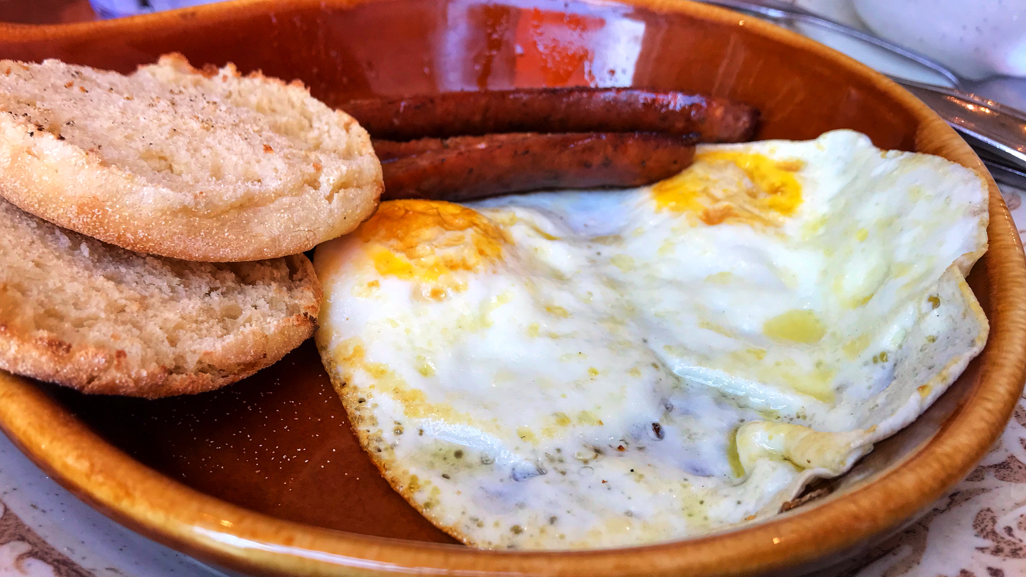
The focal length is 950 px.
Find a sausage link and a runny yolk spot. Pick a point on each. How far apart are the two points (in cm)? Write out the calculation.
Sausage link: at (554, 112), depth ≈ 24.7 cm
Runny yolk spot: at (733, 189), depth ≈ 23.3 cm
Offset across the image ≈ 4.8 cm
Depth offset = 24.7 - 23.3 = 1.4 cm
Distance = sqrt(offset across the image^2 + depth offset^2) = sqrt(4.8^2 + 1.4^2) = 5.0 cm
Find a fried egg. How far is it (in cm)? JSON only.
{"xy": [651, 341], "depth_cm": 20.1}
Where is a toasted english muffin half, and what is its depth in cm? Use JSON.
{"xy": [168, 156], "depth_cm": 18.9}
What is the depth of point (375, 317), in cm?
20.1
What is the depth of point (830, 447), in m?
0.17
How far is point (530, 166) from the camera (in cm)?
23.3
